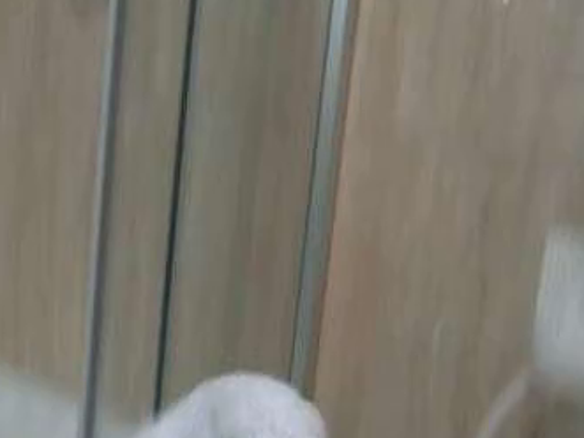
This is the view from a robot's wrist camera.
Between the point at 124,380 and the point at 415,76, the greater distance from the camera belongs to the point at 415,76.
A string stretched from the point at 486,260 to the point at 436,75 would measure 21.1 centimeters.
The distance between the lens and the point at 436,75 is 84.7 centimeters.
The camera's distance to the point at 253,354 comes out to 92.5 centimeters.
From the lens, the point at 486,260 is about 81.6 centimeters away.
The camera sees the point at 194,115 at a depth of 54.3 centimeters.
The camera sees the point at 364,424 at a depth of 87.1 centimeters.
